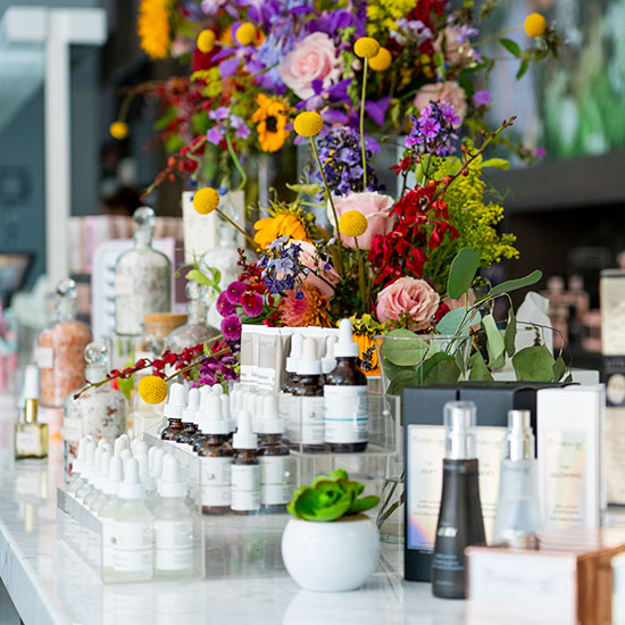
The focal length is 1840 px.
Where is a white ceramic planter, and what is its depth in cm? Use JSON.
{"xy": [331, 552], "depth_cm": 151.5}
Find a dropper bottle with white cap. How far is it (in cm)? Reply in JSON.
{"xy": [347, 398], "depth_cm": 158.5}
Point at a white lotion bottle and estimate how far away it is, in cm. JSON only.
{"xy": [173, 525], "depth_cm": 155.5}
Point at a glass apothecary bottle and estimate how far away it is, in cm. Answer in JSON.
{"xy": [141, 278], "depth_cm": 249.5}
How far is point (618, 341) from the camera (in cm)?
217.9
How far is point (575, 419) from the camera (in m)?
1.457
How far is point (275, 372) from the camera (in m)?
1.700
